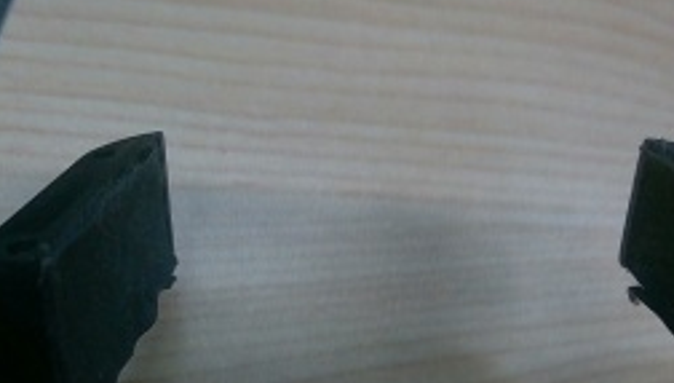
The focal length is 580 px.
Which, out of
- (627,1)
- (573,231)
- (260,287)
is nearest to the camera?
(260,287)

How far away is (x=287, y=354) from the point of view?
110mm

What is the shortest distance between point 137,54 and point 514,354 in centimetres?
10.8

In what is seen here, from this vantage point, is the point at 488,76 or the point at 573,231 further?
the point at 488,76

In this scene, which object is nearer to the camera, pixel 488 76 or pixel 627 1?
pixel 488 76

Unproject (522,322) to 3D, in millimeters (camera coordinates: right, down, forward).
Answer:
(38, 27, 121)

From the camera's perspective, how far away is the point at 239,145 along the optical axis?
13.1cm

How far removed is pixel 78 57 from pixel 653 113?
0.501ft

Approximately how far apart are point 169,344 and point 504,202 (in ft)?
0.259

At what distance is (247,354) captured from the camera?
0.356 ft

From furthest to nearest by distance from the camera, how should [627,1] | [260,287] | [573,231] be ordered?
[627,1]
[573,231]
[260,287]

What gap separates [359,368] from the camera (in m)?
0.111

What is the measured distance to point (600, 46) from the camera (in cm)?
17.2

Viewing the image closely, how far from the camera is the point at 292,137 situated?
0.134m

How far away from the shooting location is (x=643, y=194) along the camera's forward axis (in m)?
0.093

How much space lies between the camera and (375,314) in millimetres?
117

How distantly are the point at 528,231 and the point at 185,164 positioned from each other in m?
0.078

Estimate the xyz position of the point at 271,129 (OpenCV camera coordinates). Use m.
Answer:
(-0.015, -0.014, 0.134)

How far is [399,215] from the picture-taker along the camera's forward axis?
5.08 inches

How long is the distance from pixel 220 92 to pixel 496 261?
0.074 meters

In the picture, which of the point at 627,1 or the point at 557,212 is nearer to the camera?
the point at 557,212

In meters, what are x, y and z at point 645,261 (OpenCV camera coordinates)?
(0.050, 0.011, 0.093)

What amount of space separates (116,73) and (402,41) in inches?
2.93
